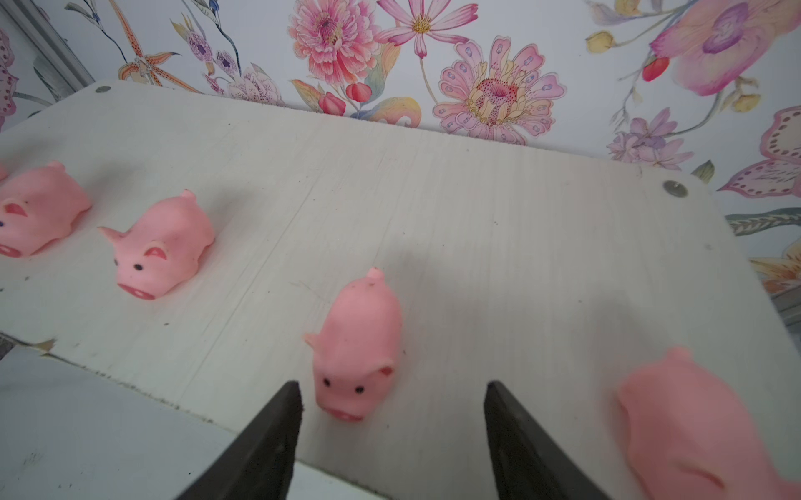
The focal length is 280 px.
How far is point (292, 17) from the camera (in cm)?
34.6
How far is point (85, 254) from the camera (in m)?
0.149
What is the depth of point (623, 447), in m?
0.098
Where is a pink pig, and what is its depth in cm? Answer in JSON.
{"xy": [159, 248], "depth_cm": 12.0}
